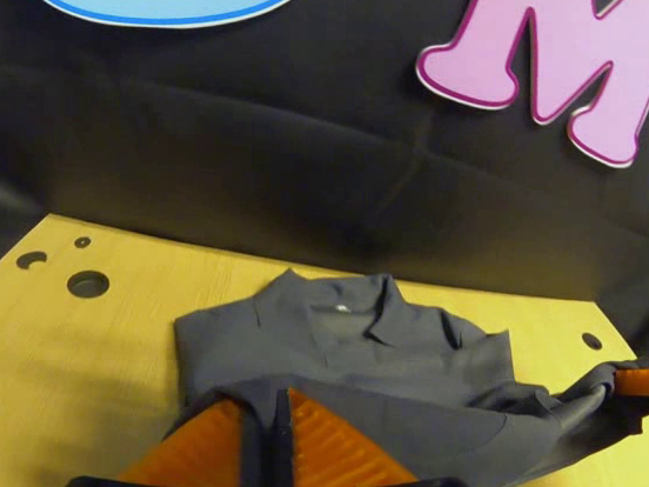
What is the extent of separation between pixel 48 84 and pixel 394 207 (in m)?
0.422

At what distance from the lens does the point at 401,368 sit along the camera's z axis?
41.2cm

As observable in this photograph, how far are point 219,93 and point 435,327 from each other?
0.420 metres

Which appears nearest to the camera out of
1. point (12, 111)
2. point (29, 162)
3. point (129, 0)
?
point (129, 0)

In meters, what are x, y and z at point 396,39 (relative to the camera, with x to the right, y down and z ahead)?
(0.071, -0.201, 0.284)

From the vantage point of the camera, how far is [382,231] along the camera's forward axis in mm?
471

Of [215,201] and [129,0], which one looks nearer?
[129,0]

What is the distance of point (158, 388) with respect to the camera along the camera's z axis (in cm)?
30.3

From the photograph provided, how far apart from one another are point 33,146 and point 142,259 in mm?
222

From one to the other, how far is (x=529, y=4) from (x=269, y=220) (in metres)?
0.407

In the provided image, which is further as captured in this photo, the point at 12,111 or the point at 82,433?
the point at 12,111

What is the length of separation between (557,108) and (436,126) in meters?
0.149

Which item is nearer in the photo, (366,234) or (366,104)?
(366,104)

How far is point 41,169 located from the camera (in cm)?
37.1

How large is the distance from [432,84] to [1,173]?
21.43 inches

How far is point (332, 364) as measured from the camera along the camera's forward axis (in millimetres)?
394

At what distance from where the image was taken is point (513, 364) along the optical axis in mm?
457

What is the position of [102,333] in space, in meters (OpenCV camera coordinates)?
(-0.228, 0.111, 0.336)

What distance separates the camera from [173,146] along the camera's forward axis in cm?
36.2

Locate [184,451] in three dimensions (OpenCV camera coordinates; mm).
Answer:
(-39, 71, 91)

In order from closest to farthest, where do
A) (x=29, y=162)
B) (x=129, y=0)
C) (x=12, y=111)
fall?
1. (x=129, y=0)
2. (x=12, y=111)
3. (x=29, y=162)

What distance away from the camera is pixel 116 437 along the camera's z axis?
24.4cm

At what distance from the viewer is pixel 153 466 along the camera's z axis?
81 mm
